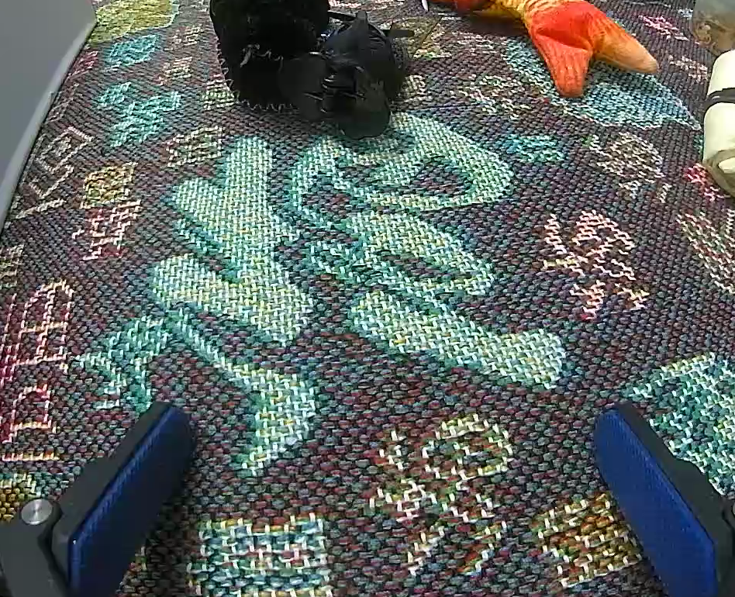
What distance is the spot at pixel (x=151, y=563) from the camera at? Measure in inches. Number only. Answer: 3.6
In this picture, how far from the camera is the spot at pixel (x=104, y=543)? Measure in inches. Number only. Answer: 2.6
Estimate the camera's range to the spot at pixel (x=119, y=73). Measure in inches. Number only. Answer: 8.3
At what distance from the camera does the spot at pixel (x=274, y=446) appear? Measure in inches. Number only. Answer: 4.3
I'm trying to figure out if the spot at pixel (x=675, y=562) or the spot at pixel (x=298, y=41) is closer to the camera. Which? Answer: spot at pixel (x=675, y=562)
